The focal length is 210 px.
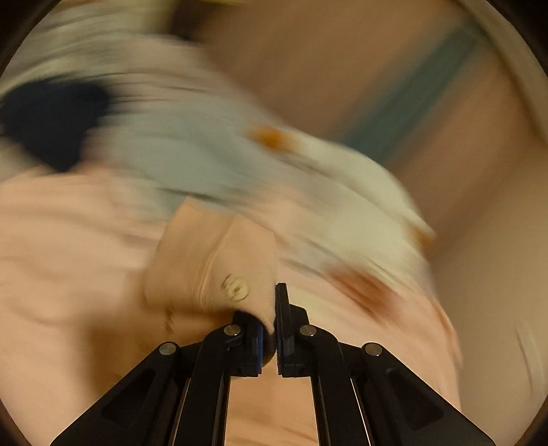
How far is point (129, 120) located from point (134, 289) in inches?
11.02

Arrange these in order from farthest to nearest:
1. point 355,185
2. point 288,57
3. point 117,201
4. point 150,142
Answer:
point 288,57 → point 355,185 → point 150,142 → point 117,201

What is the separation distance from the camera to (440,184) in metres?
1.010

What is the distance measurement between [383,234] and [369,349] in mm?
415

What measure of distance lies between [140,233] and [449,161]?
1.505 meters

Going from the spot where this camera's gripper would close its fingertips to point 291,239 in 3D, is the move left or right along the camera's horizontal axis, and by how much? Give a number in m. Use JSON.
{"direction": "right", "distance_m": 0.037}

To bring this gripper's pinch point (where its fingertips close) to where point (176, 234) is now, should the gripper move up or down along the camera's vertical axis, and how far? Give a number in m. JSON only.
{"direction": "up", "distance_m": 0.036}

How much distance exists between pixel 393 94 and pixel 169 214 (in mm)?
1229

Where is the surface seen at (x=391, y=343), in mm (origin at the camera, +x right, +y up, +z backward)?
(278, -252, -399)

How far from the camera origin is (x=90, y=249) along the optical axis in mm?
171

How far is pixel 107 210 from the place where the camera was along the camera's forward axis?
0.705 feet

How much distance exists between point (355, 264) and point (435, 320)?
52.3cm

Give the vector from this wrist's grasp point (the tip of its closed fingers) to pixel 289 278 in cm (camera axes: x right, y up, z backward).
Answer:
(2.8, -3.5, -22.0)

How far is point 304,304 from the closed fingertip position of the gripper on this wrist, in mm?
215

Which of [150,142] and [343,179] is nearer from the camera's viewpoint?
[150,142]

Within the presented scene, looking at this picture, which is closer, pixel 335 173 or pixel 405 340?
pixel 405 340

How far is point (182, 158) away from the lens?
304 mm

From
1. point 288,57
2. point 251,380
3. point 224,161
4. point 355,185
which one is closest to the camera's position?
point 251,380

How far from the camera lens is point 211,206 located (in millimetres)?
313

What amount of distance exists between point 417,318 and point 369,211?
0.378 m

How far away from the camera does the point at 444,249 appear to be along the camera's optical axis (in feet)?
4.052

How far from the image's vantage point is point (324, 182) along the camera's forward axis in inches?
29.04

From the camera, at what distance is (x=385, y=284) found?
1.234 ft

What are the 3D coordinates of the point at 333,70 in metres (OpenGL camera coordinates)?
(0.320, 0.880, -0.846)

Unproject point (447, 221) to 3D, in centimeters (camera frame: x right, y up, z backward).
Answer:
(121.8, 10.4, -111.2)

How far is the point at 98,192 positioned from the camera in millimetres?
215
